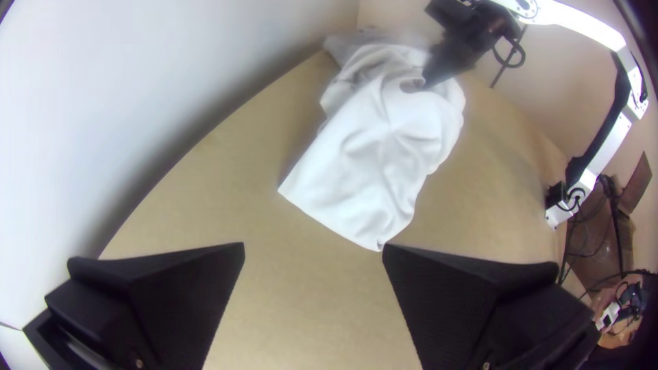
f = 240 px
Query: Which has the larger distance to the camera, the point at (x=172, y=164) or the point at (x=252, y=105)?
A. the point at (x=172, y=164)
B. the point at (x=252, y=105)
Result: A. the point at (x=172, y=164)
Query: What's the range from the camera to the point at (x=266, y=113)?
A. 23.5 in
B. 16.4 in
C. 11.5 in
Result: B. 16.4 in
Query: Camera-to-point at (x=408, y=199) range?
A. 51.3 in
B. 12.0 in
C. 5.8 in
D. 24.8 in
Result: B. 12.0 in
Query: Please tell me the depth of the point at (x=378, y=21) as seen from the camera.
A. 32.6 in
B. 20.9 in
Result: A. 32.6 in
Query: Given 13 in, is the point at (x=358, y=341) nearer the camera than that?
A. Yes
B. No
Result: A. Yes
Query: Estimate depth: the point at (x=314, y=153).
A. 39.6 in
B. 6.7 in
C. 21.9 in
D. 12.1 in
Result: D. 12.1 in
